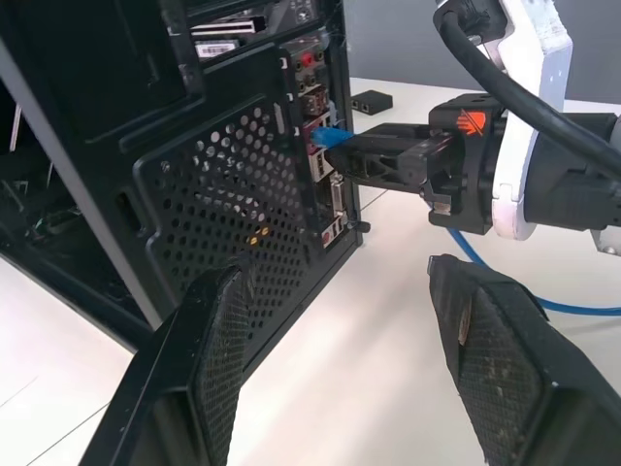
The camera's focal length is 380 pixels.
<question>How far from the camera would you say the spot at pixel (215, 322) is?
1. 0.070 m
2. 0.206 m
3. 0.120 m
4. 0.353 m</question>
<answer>1.</answer>
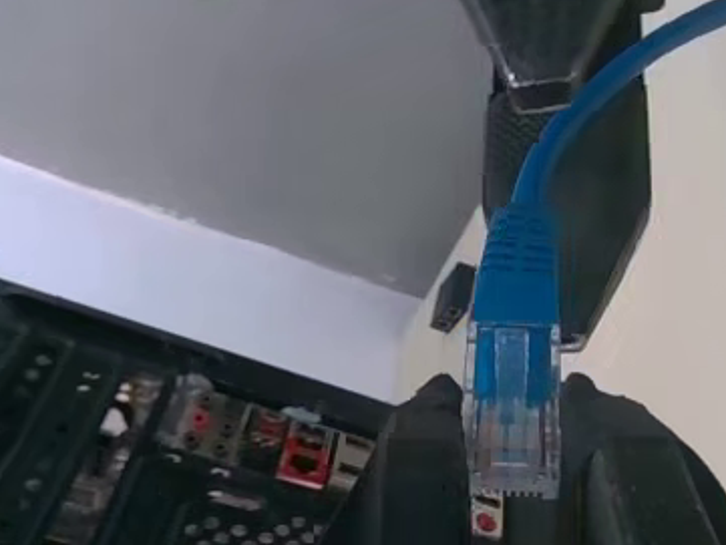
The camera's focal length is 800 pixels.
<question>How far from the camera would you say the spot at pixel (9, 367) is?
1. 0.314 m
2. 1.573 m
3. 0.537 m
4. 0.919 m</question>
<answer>1.</answer>
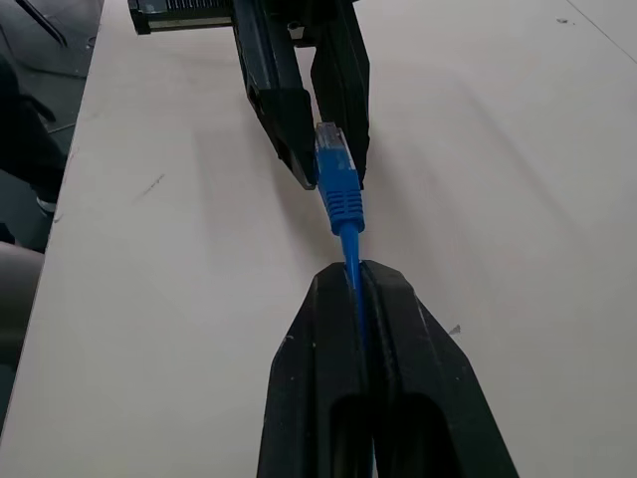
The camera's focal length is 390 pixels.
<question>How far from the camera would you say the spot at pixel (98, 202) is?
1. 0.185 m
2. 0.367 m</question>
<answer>1.</answer>
